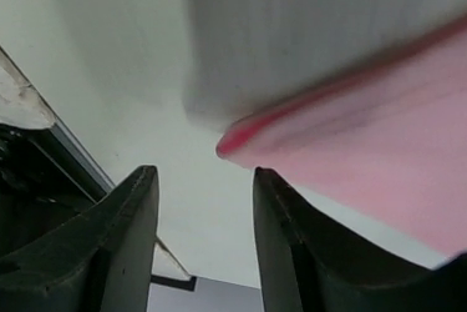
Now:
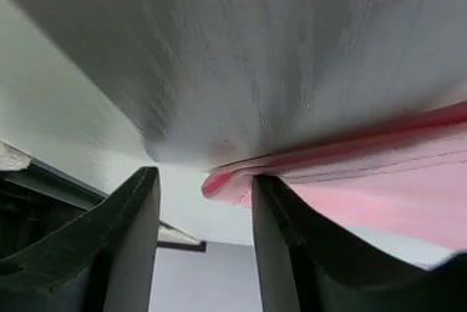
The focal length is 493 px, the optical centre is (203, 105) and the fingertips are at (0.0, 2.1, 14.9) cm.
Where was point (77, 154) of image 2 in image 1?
[101, 110]
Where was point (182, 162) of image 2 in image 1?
[201, 117]
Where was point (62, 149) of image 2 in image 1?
[89, 103]
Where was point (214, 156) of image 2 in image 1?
[230, 108]
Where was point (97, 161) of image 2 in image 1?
[117, 121]
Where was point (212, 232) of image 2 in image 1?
[203, 266]
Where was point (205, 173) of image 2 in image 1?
[219, 132]
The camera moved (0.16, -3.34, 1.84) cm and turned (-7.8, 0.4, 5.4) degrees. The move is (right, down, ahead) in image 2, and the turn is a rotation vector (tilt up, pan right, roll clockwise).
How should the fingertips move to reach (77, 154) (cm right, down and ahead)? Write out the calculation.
Match in image 1: (101, 110)
Lens distortion: small
Corrected for the turn = (101, 110) rotated by (7.8, -0.4, -5.4) degrees = (94, 52)
Parallax in y = 52 − 154 = -102 px
Pixels from centre = 52 − 105 = -53 px
Depth = (focal length × move down − pixels from centre × move ahead) ÷ parallax = (493 × (-3.34) − (-53) × 1.84) ÷ (-102) = (-1646.62 − (-97.52)) ÷ (-102) = -1549.1 ÷ (-102) = 15.2 cm
Right of the camera = (x − centre x) × depth ÷ focal length = (77 − 203) × 15.2 ÷ 493 = -3.9 cm
Down from the camera = (y − centre y) × depth ÷ focal length = (154 − 105) × 15.2 ÷ 493 = 1.5 cm
Offset = (right, down, depth) − fingertips = (-3.9, 1.5, 15.2) − (0.0, 2.1, 14.9) = (-3.9, -0.6, 0.3) cm
Between the fingers? maybe
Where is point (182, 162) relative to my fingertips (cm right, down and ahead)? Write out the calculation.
Match in image 1: (201, 117)
Lens distortion: small
Corrected for the turn = (201, 117) rotated by (7.8, -0.4, -5.4) degrees = (196, 50)
Parallax in y = 50 − 162 = -112 px
Pixels from centre = 50 − 105 = -55 px
Depth = (focal length × move down − pixels from centre × move ahead) ÷ parallax = (493 × (-3.34) − (-55) × 1.84) ÷ (-112) = (-1646.62 − (-101.2)) ÷ (-112) = -1545.42 ÷ (-112) = 13.8 cm
Right of the camera = (x − centre x) × depth ÷ focal length = (182 − 203) × 13.8 ÷ 493 = -0.6 cm
Down from the camera = (y − centre y) × depth ÷ focal length = (162 − 105) × 13.8 ÷ 493 = 1.6 cm
Offset = (right, down, depth) − fingertips = (-0.6, 1.6, 13.8) − (0.0, 2.1, 14.9) = (-0.6, -0.5, -1.1) cm
Between the fingers? maybe
